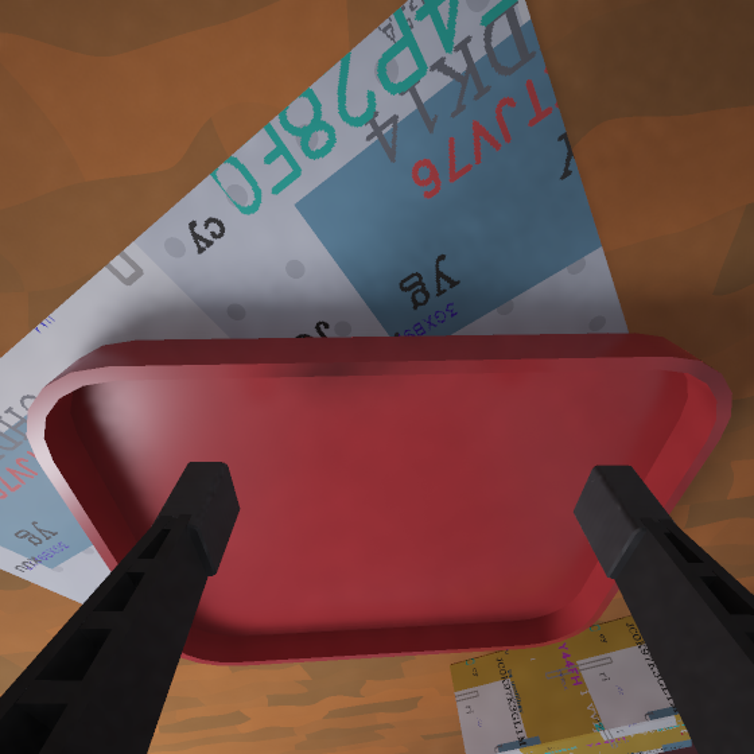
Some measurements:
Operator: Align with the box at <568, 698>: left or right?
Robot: Hmm, right.
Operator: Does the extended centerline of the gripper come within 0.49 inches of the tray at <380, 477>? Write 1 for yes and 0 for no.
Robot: 0
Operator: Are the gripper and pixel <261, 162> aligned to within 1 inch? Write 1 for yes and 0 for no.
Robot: 0
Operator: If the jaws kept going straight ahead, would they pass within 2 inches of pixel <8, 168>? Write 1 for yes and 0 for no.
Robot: 0
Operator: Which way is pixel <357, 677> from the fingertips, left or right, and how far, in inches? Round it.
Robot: About 1 inch left, I think.
